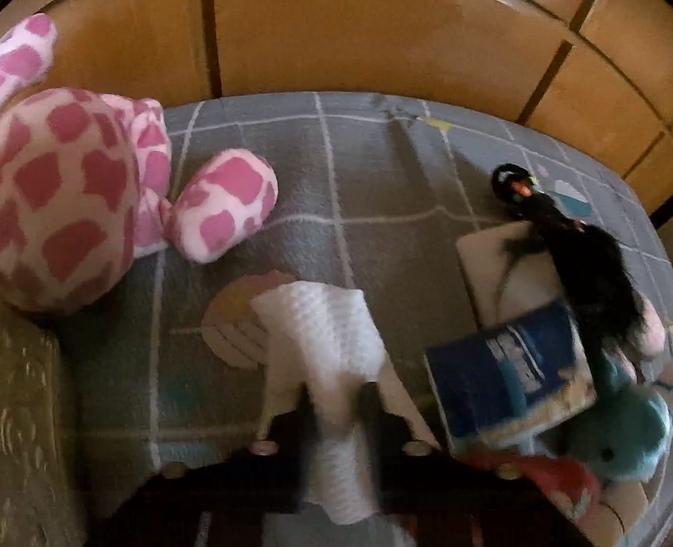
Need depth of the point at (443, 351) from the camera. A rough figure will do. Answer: 5 inches
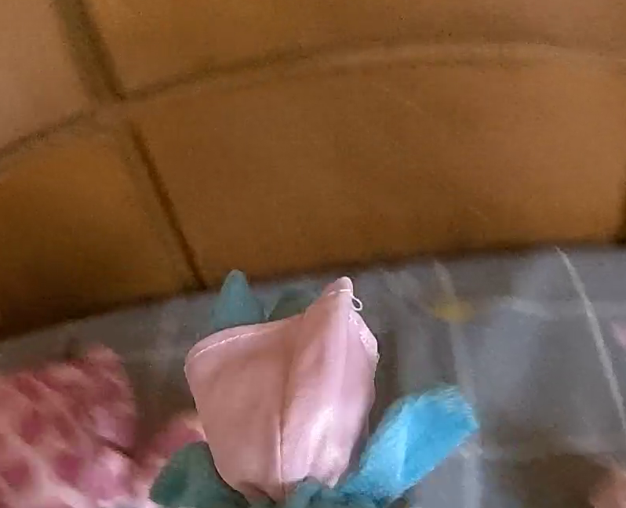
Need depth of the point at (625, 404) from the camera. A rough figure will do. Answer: 9 inches
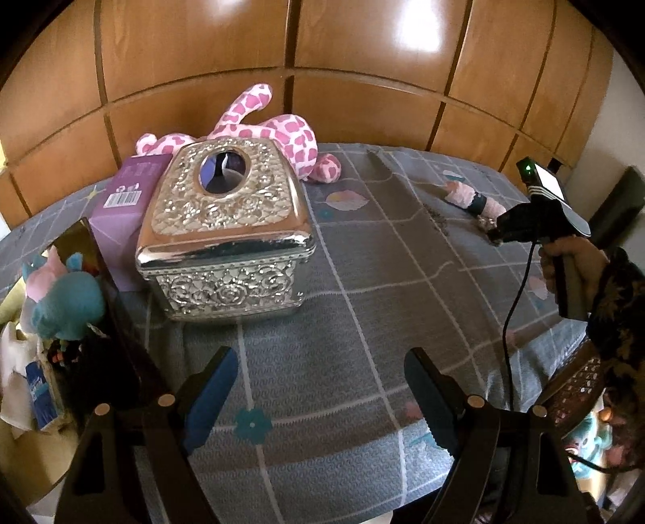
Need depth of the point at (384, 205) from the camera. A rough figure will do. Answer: 13 inches
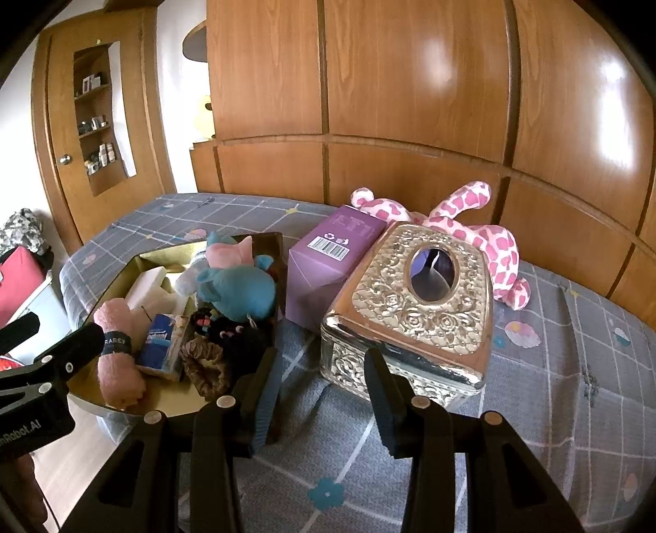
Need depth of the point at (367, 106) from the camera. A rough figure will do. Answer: 16 inches
